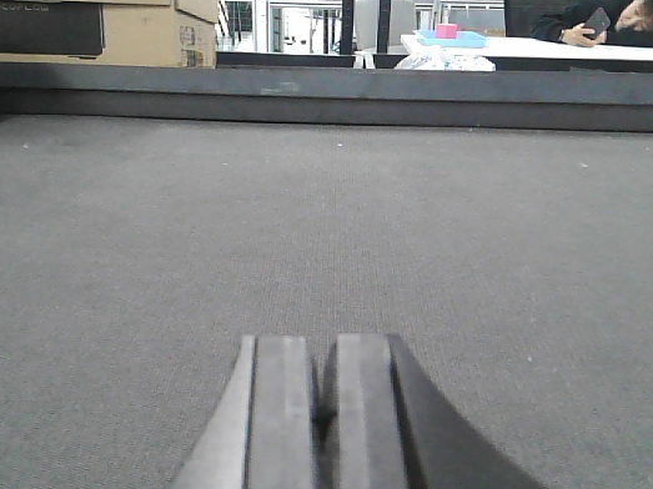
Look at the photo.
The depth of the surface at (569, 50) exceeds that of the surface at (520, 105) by 117.0 centimeters.
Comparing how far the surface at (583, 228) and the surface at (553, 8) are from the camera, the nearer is the surface at (583, 228).
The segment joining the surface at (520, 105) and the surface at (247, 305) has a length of 61.2 centimeters.
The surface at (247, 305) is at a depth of 43.0 centimeters.
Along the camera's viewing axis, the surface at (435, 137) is 84.3 centimeters out.
